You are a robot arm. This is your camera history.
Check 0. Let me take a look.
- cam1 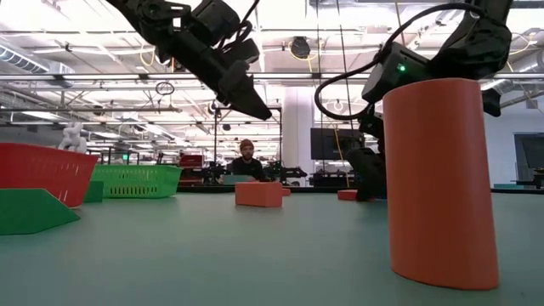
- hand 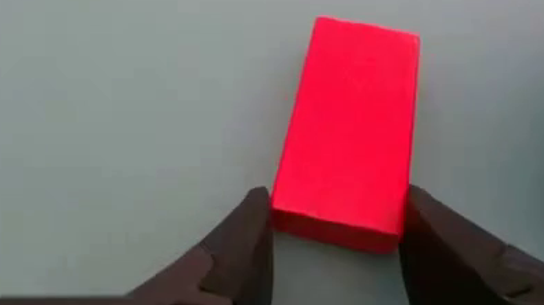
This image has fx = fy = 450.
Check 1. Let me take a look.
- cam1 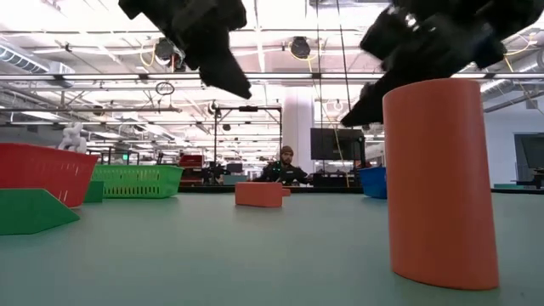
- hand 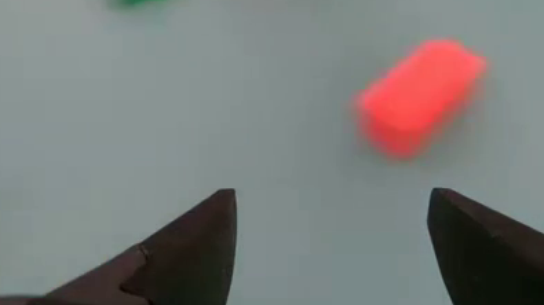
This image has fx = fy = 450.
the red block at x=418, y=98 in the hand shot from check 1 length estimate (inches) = 2.8
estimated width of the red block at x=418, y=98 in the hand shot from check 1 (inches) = 1.7
